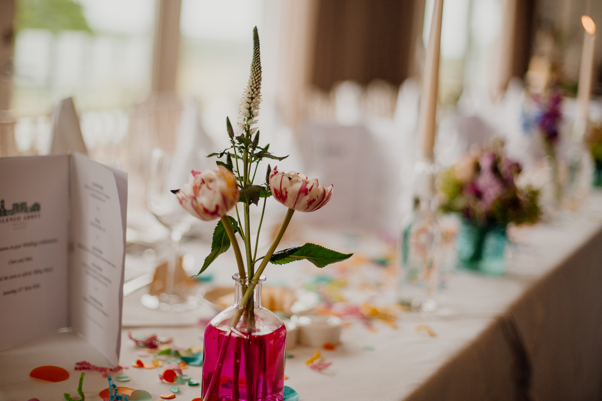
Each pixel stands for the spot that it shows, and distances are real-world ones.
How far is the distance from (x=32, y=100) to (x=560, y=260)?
3.10 meters

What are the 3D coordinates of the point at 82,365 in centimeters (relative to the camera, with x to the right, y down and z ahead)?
(-31, 23, 73)

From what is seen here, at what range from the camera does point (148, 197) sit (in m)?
0.97

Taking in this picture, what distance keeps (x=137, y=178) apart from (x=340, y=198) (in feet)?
2.75

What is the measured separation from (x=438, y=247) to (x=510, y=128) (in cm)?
198

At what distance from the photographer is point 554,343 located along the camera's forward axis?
4.26 feet

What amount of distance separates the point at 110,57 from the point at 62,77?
43 centimetres

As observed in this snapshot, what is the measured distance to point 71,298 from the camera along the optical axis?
0.82 metres

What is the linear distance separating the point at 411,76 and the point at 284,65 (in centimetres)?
183

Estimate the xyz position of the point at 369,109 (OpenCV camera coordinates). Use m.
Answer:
(0.54, -0.72, 4.13)

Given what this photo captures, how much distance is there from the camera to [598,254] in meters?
1.76

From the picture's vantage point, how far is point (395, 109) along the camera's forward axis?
15.5ft

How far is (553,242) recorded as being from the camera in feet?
5.30

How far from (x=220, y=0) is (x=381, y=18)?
1.97 m

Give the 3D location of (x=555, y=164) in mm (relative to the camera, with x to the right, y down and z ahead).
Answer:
(962, -137, 1984)

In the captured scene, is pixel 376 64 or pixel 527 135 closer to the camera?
pixel 527 135

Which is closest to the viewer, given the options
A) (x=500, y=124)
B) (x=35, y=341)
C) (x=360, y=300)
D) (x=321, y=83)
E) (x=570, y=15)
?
(x=35, y=341)

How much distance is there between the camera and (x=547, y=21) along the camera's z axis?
759cm

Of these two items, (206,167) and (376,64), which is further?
(376,64)

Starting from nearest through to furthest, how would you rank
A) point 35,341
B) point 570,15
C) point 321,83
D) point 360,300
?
1. point 35,341
2. point 360,300
3. point 321,83
4. point 570,15

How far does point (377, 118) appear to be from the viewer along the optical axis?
3.97 metres

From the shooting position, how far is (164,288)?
1.03 m

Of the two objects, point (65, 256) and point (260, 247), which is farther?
point (260, 247)
